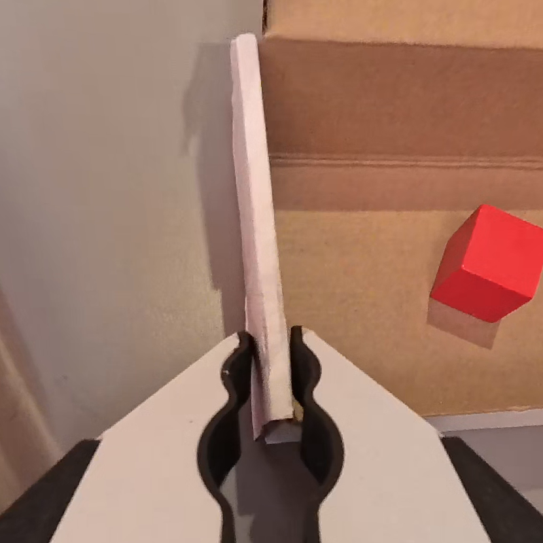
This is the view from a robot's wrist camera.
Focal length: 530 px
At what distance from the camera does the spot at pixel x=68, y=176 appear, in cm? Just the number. 19.5
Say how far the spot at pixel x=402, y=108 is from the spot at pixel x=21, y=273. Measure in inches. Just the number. 5.3
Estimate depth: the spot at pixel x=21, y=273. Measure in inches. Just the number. 7.0
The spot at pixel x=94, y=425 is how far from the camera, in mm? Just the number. 160
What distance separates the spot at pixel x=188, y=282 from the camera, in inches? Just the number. 7.2
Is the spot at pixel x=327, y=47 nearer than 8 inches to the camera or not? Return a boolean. True
